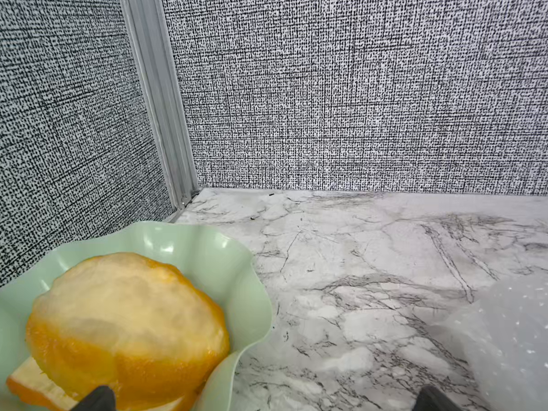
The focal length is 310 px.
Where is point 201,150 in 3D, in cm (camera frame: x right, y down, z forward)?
(-12.8, -8.9, 53.7)

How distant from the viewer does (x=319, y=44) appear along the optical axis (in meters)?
0.44

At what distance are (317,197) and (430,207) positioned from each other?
0.484ft

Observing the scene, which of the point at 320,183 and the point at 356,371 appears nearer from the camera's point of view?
the point at 356,371

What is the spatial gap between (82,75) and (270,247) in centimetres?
29.2

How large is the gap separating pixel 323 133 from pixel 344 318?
0.976 feet

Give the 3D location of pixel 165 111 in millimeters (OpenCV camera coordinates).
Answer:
(-172, -137, 485)

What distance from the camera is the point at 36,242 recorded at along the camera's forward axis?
0.30m

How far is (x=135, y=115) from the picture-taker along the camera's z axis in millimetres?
452

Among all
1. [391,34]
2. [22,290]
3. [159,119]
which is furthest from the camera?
[159,119]

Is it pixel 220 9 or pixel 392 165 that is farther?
pixel 392 165

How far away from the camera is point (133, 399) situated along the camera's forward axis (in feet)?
0.56

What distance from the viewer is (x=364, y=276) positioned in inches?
12.23

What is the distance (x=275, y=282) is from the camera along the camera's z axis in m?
0.31

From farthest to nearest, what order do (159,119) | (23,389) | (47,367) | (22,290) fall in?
(159,119)
(22,290)
(23,389)
(47,367)

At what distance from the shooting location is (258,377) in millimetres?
224

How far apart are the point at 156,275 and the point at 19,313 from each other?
0.456 ft

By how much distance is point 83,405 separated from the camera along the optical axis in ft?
0.25

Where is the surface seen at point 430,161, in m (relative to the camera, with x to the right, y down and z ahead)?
(0.232, -0.059, 0.473)

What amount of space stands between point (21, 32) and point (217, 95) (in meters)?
0.26

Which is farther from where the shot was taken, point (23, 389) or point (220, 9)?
point (220, 9)

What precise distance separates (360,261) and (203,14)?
15.12 inches

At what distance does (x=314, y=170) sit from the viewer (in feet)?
1.67
